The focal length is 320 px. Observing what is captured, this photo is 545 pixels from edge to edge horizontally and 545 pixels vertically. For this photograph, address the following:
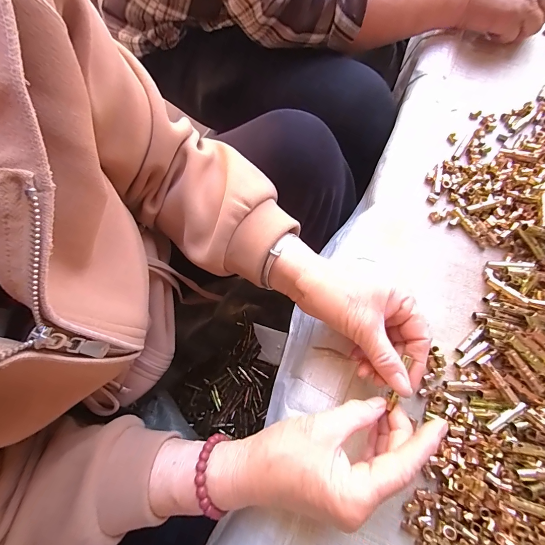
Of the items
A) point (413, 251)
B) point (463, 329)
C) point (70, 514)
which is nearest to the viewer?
point (70, 514)

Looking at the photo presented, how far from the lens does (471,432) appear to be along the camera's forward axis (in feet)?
0.901

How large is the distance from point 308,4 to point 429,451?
17.94 inches

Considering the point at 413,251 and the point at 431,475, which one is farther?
the point at 413,251

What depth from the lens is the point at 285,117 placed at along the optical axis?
0.323m

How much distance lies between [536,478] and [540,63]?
48.4 centimetres

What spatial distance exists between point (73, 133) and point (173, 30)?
439mm

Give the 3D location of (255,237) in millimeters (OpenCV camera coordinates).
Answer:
(-15, -31, 279)

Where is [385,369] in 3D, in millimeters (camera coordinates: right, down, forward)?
(87, 75, 245)

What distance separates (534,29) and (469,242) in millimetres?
292

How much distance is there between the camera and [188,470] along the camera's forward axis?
0.779 ft

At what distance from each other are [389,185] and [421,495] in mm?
307

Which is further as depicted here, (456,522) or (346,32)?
(346,32)

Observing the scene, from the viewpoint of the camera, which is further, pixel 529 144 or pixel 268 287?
pixel 529 144

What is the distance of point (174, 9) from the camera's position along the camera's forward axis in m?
0.458

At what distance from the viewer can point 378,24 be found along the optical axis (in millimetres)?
408

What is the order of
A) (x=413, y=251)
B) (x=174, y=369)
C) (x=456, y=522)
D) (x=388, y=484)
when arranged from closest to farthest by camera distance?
(x=388, y=484) → (x=456, y=522) → (x=413, y=251) → (x=174, y=369)

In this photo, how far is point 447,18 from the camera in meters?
0.385

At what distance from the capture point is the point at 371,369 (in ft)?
0.857

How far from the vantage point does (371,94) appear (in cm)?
40.0

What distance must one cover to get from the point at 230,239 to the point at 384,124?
0.883 feet

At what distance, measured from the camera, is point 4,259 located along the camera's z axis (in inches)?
5.29

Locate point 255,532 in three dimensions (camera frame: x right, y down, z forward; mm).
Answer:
(-14, 221, 269)
